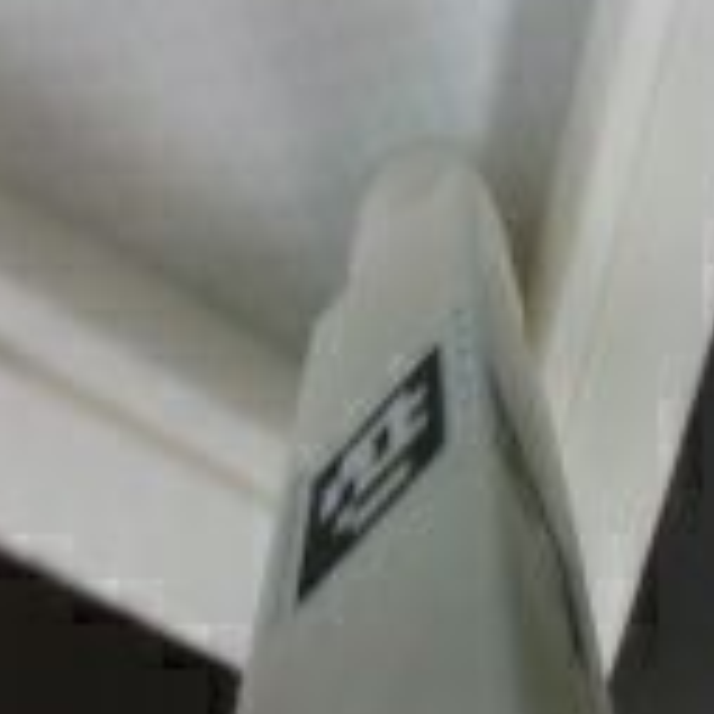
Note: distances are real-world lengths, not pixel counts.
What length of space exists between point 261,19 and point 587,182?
6.7cm

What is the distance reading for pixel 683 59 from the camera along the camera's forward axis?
0.148 metres

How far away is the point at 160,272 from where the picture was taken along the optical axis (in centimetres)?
19.0

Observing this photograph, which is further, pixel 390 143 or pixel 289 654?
pixel 390 143

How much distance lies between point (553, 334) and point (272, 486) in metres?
0.056

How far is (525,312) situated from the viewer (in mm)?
181

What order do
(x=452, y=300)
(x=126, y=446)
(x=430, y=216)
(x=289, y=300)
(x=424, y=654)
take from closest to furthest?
(x=424, y=654), (x=452, y=300), (x=430, y=216), (x=126, y=446), (x=289, y=300)

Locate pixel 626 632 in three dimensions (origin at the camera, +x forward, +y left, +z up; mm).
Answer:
(203, -63, -36)

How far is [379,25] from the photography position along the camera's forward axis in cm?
17.8

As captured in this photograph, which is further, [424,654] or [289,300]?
[289,300]

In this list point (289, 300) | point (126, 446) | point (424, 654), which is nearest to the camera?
point (424, 654)

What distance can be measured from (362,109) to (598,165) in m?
0.051

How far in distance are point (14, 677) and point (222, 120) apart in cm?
9.0

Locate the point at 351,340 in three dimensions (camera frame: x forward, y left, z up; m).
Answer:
(0.114, 0.001, 0.001)

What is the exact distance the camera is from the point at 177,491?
171 millimetres

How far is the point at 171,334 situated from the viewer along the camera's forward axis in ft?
0.580

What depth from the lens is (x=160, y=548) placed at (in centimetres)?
17.3

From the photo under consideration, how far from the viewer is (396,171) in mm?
180

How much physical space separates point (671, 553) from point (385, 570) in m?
0.132

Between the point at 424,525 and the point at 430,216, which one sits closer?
the point at 424,525

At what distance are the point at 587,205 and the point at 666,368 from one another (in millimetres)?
23

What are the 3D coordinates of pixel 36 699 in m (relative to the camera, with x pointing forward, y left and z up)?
(0.213, 0.074, -0.045)

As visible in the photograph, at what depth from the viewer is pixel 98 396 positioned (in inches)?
6.62
